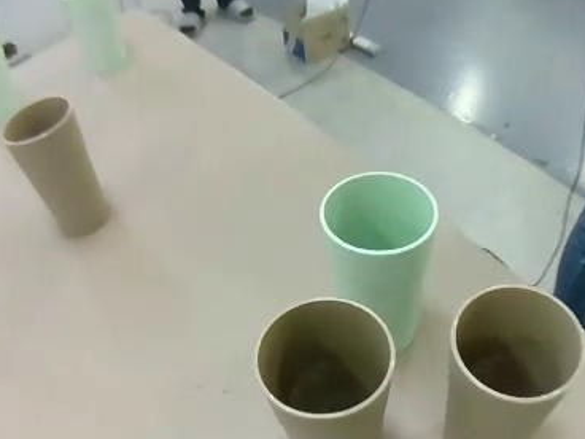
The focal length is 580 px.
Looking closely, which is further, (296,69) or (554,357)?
(296,69)

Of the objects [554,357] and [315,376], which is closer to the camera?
[554,357]

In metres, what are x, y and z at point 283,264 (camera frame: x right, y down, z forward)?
(-0.009, 0.048, 0.611)

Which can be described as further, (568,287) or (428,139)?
(428,139)

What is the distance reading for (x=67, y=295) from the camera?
0.62 meters

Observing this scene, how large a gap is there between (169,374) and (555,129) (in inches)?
82.03

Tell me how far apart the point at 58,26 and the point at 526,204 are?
3233mm

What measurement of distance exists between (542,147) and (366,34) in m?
1.18

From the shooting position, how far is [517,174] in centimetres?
198.7

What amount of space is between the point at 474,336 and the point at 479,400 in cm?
7.0

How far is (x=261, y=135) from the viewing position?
0.78m

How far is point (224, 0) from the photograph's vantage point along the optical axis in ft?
10.15

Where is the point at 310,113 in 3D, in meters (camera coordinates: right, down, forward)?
(0.076, -0.446, 2.376)

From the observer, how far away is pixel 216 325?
0.57 m

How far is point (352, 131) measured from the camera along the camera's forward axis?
7.403ft

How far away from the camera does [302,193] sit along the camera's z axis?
687 millimetres

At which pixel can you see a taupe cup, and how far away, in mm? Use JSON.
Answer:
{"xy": [323, 385], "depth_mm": 418}

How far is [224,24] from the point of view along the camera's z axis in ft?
10.19
